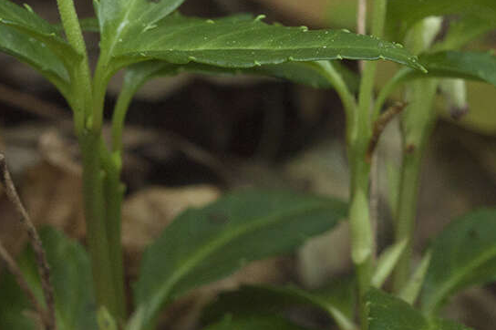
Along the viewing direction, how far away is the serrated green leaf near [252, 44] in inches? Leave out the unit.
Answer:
4.3
